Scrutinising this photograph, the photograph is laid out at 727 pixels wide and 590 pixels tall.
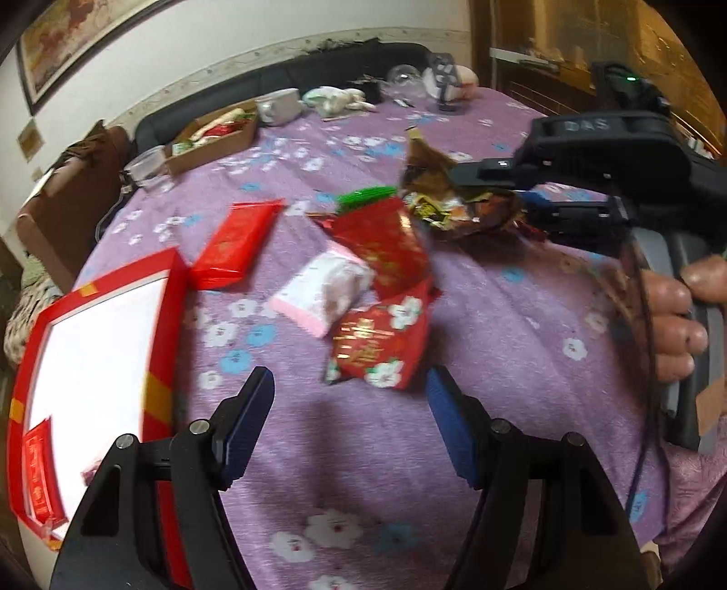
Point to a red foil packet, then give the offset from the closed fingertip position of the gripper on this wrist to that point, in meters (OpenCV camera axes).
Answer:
(386, 245), offset (0.021, -0.063, 0.022)

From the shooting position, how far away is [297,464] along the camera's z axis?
12.5cm

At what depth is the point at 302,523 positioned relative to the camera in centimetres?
10.3

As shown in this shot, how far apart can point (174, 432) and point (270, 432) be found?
0.068m

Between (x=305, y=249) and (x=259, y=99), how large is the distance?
457 mm

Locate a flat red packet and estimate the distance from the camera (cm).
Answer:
(236, 241), 22.5 cm

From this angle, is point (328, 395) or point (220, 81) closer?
point (328, 395)

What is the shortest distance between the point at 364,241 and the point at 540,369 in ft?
0.425

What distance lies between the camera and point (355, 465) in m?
0.123

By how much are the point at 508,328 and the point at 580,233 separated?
3.50 inches

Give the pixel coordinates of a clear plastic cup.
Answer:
(148, 170)

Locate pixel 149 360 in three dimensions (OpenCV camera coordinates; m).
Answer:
(-0.122, 0.038, 0.136)

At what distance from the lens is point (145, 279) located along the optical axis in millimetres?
219

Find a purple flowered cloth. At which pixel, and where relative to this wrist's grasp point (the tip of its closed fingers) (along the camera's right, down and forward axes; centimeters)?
(500, 341), offset (9.3, -0.8, 2.3)

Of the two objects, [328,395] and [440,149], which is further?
[440,149]

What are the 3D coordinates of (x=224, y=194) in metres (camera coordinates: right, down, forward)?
(-0.156, -0.129, 0.311)

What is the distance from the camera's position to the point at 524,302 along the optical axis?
0.167 metres

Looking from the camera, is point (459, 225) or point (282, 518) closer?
point (282, 518)

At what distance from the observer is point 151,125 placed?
3.519 feet

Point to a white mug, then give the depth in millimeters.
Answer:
(280,107), 437 millimeters

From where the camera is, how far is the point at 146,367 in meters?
0.133

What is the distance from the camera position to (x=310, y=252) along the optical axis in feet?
0.733
